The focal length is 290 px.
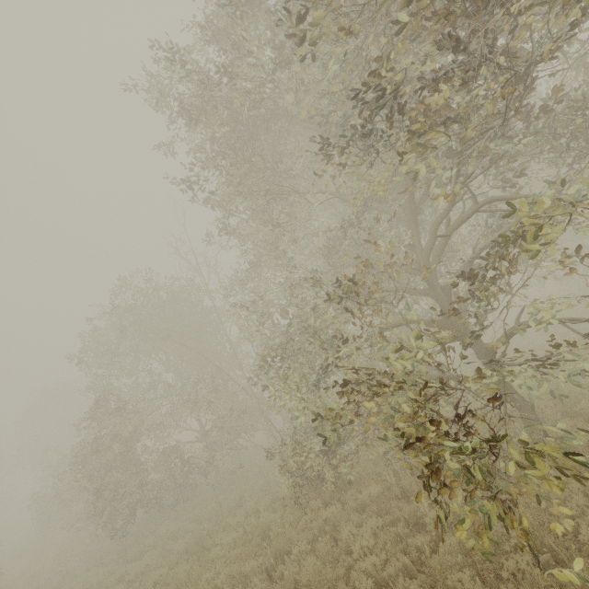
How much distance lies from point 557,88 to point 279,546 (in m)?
11.5

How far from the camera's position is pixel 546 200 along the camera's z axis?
3475mm

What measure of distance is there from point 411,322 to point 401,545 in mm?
5169

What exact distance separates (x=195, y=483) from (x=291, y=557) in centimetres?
1062

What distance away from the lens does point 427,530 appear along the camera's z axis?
6.83m

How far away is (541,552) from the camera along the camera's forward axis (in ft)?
16.7

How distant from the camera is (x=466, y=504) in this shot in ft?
10.7

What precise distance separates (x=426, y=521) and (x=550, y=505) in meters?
2.35

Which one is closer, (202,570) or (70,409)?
(202,570)

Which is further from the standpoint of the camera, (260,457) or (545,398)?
(260,457)

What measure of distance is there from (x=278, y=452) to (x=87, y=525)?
1879cm

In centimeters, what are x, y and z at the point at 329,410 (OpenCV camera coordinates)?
(56, 189, 479)

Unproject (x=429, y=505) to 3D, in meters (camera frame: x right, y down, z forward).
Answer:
(3.21, 5.03, 7.02)

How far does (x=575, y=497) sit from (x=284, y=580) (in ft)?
21.3

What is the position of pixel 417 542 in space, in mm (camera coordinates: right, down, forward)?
(2599, 5247, 6230)

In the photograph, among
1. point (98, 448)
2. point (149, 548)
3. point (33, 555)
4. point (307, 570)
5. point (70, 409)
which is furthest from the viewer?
point (70, 409)

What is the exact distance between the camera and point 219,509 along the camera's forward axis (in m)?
11.9

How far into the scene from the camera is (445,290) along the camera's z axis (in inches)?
303

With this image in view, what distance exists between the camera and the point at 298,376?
7.42 m

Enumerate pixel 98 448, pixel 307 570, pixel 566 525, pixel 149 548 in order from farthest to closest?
1. pixel 98 448
2. pixel 149 548
3. pixel 307 570
4. pixel 566 525

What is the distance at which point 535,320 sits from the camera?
15.5 ft

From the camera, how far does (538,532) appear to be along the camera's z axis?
16.9ft

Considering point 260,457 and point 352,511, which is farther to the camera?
point 260,457
